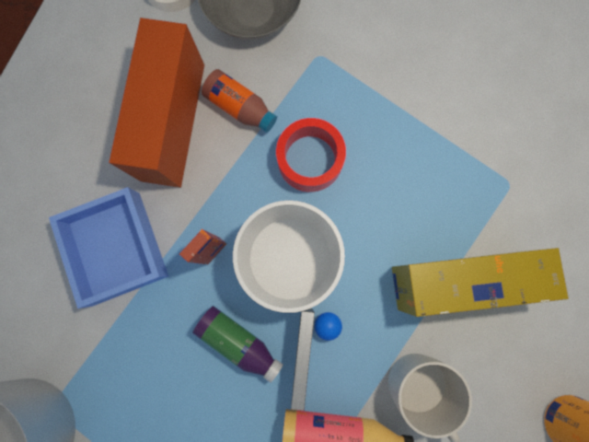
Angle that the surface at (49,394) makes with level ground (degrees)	81
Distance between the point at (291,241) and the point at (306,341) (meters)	0.151
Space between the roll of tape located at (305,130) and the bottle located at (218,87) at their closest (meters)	0.026
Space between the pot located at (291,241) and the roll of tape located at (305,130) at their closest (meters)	0.038
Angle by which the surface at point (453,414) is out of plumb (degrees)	2
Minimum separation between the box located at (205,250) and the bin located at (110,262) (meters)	0.054
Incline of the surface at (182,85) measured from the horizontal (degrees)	90
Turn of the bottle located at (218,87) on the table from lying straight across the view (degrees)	36
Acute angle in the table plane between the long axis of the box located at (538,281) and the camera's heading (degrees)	88
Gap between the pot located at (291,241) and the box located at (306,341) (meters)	0.005
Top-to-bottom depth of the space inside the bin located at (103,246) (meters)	0.037
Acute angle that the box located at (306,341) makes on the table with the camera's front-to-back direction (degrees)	11
